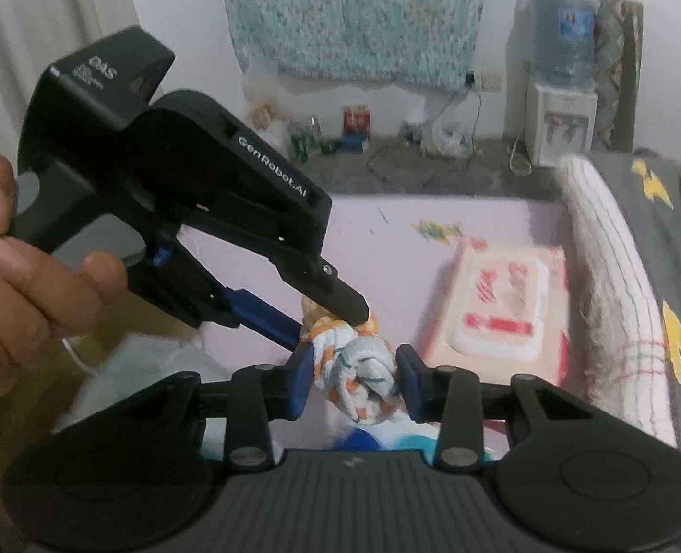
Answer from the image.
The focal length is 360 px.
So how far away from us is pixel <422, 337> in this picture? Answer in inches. Approx. 13.9 inches
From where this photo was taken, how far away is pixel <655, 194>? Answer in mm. Approx. 314 millimeters
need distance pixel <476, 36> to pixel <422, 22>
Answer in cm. Approx. 26.6 centimeters
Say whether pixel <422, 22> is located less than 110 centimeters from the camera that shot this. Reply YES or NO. NO
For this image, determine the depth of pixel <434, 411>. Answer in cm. Approx. 9.2 centimeters
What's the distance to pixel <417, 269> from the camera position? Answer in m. Approx. 0.425 meters
